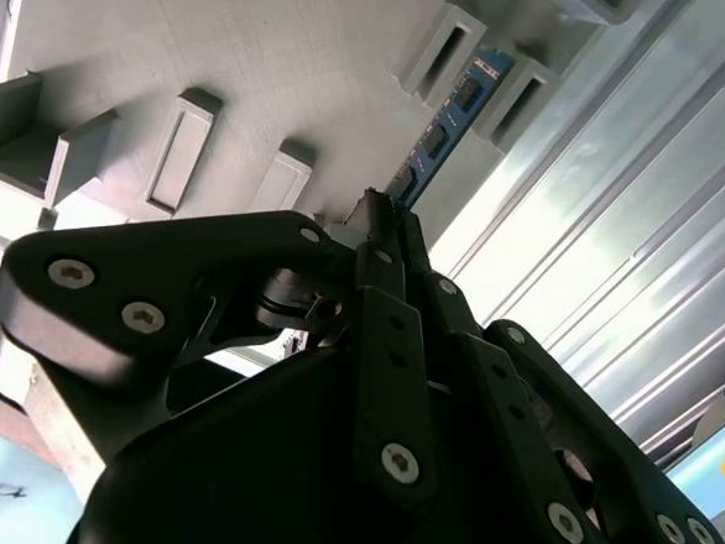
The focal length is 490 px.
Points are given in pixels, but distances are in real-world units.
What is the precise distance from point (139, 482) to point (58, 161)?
0.175 metres

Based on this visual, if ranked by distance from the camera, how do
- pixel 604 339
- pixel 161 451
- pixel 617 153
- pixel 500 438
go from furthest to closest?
pixel 604 339
pixel 617 153
pixel 500 438
pixel 161 451

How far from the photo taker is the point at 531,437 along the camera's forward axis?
8.3 centimetres

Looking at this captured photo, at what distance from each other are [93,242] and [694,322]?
0.311 meters

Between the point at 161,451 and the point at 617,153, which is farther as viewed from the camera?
the point at 617,153

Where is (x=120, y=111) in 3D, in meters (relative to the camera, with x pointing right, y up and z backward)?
(-0.108, 0.072, -0.214)

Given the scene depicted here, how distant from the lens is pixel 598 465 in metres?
0.100

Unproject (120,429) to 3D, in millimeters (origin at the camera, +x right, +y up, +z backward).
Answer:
(-35, -23, -69)

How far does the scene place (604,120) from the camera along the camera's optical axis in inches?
8.73

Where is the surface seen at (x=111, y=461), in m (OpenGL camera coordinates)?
(-0.031, -0.023, -0.060)

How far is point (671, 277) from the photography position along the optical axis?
26.7 cm

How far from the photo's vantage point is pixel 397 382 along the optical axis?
0.081 m

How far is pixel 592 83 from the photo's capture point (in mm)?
213

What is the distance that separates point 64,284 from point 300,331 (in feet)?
0.178

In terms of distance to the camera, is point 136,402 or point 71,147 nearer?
point 136,402

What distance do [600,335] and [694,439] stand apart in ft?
0.280

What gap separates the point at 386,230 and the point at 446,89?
79mm

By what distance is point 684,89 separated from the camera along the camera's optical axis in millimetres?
215

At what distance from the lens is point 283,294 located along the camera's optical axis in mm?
112

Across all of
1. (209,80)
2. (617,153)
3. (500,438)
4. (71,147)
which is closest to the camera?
(500,438)

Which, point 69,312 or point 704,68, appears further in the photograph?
point 704,68

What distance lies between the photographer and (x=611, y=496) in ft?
0.310
